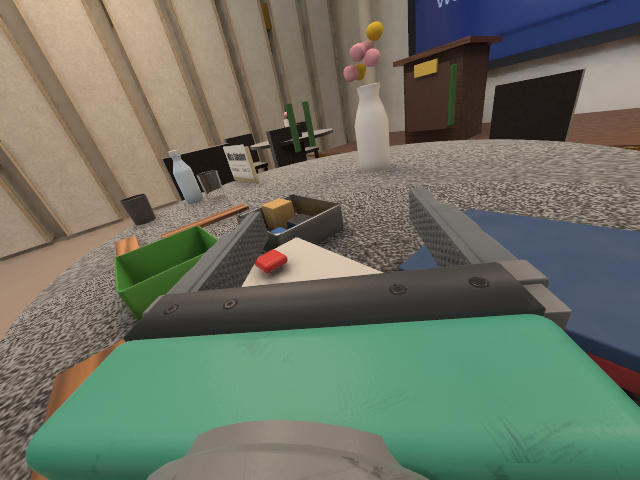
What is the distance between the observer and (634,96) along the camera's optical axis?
3243 mm

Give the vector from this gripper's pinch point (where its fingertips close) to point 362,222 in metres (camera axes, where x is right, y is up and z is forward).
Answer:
(0.070, 0.014, 0.275)

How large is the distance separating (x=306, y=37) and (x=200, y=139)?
11.214 ft

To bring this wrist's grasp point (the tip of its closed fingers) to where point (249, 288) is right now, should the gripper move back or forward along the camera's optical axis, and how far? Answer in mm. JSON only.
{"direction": "back", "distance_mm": 104}

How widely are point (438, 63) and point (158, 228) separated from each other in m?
3.83

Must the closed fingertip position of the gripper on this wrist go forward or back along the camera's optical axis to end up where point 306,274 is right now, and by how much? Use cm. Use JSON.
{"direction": "forward", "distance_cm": 5.2}

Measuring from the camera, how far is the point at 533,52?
3.63 meters

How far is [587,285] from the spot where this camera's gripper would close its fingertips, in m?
0.21

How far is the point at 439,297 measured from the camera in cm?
6.2

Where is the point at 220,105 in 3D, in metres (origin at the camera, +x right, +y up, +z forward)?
(-1.863, 2.518, 4.526)

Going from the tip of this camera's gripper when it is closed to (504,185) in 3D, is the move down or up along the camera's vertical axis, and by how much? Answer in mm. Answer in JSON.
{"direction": "up", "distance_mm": 91}

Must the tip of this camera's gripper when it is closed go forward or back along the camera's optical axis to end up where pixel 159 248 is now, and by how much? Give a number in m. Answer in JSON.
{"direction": "forward", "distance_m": 0.225}

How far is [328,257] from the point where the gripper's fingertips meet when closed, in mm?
81

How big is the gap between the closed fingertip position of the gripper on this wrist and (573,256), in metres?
0.24

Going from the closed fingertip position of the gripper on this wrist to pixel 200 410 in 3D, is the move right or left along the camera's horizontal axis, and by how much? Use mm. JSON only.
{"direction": "left", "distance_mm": 34}

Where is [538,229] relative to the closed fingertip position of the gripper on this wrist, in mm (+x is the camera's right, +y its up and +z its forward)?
(240, -7, 93)

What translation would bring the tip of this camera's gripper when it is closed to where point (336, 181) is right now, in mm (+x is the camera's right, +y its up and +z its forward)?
(41, 165, 577)

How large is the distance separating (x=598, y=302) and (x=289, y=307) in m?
0.25

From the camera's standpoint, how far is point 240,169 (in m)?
1.02

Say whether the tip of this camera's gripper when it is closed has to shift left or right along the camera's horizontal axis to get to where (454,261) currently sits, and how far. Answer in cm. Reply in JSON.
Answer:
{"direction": "right", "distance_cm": 4.6}
